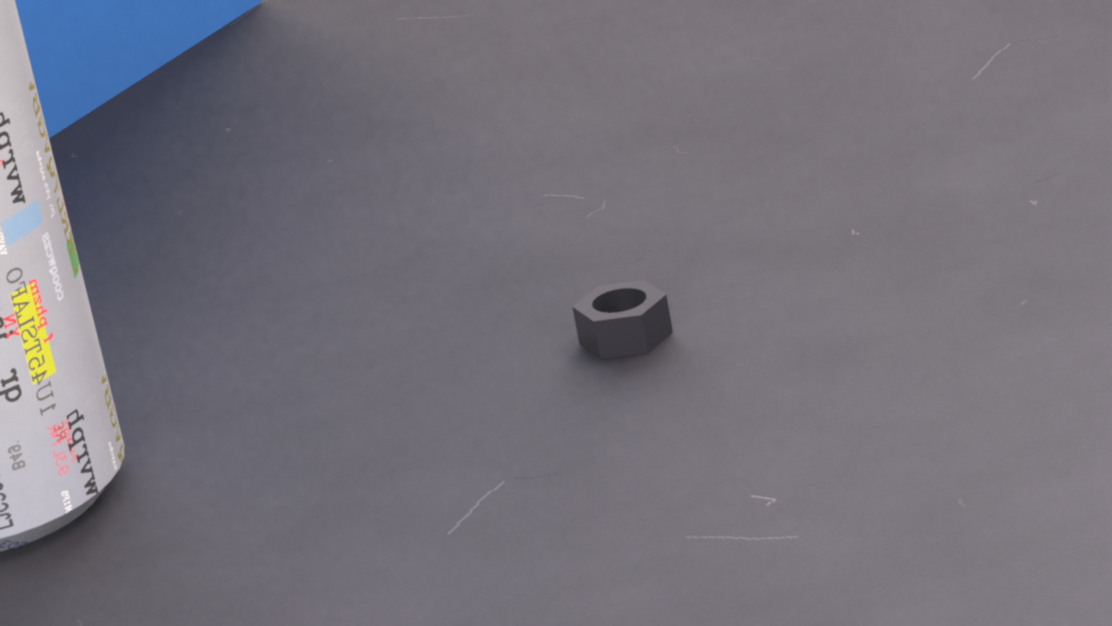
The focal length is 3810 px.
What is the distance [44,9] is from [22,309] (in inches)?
10.20

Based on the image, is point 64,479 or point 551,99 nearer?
point 64,479

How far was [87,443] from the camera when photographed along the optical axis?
2.775 ft

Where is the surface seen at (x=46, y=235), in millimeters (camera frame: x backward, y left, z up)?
(-828, 111, 17)

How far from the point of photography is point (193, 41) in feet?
3.686

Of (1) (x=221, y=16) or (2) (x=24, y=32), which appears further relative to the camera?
(1) (x=221, y=16)

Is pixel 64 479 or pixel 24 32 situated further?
pixel 24 32

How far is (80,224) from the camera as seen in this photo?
1.012m

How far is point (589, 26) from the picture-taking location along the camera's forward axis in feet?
3.548

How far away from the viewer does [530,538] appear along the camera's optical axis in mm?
808

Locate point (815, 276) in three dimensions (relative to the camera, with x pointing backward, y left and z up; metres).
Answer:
(-0.903, -0.062, 0.009)

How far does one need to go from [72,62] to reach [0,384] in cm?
26.9

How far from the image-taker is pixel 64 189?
1037mm

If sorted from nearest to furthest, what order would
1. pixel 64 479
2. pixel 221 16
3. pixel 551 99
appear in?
1. pixel 64 479
2. pixel 551 99
3. pixel 221 16

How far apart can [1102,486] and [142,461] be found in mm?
226

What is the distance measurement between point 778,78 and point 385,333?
16.0 cm

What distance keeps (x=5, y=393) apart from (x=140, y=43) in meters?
0.293

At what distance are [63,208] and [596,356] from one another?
5.10 inches

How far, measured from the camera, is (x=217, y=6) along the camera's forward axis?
44.54 inches

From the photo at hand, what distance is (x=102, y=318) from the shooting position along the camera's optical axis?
953 mm

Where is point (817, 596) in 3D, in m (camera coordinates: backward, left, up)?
(-0.765, -0.053, -0.057)

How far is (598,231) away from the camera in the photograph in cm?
94.9

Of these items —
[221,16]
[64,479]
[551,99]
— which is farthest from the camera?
[221,16]
